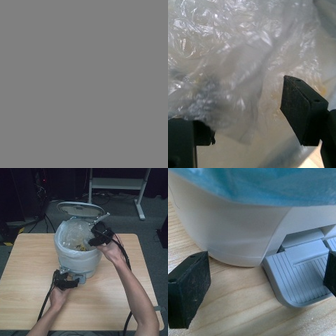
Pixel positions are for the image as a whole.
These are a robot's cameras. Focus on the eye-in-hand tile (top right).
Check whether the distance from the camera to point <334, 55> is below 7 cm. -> no
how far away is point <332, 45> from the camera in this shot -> It's roughly 14.2 cm from the lens.
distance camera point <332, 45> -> It's about 14.3 cm away.
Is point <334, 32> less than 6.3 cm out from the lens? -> no
